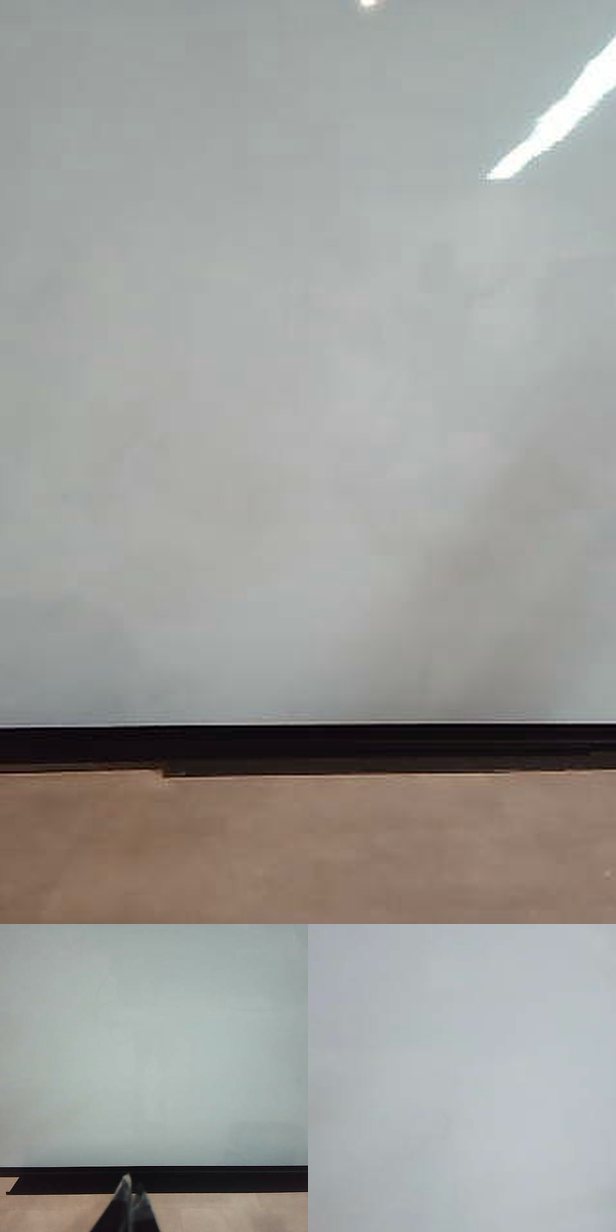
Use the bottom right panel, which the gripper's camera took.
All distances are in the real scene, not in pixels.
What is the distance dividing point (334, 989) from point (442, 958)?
0.182 feet

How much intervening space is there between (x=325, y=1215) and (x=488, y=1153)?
0.343 ft

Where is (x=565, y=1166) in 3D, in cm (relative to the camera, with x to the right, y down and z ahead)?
(5.7, 4.9, 32.5)

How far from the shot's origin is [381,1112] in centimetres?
32.4

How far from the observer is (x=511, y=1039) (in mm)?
304

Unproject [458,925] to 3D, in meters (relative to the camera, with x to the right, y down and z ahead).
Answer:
(-0.001, -0.070, 0.288)

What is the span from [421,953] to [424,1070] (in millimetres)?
58

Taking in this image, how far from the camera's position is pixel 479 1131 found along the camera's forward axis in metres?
0.322

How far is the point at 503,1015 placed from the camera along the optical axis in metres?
0.300

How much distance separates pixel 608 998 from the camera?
0.292 meters

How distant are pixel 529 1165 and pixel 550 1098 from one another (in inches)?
1.64

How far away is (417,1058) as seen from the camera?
31.2 centimetres

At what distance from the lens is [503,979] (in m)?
0.294

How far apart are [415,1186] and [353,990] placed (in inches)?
4.43

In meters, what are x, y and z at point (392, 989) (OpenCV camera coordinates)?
(-0.033, -0.043, 0.301)

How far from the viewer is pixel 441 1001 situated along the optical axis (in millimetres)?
301

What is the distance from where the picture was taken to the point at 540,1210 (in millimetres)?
336

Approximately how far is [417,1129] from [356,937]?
0.102 metres
